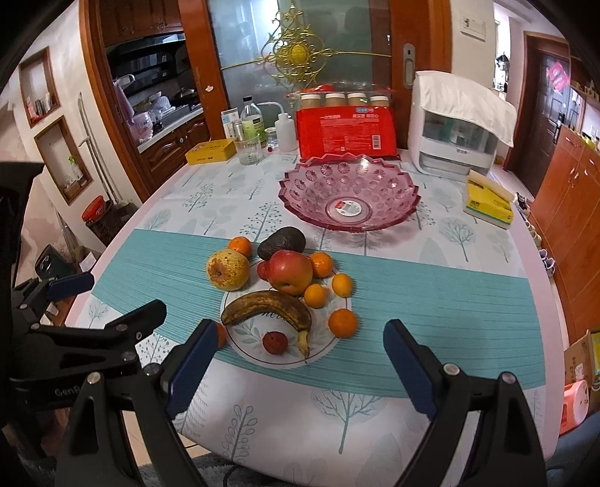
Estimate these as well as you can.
Packing a shelf left to right in the order shown in the photo, does the yellow tissue pack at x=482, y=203 go in after or before the dark avocado?
after
In photo terms, if a rope tied to the yellow tissue pack is pulled rightwards, does the yellow tissue pack move away from the centre or toward the centre?
away from the centre
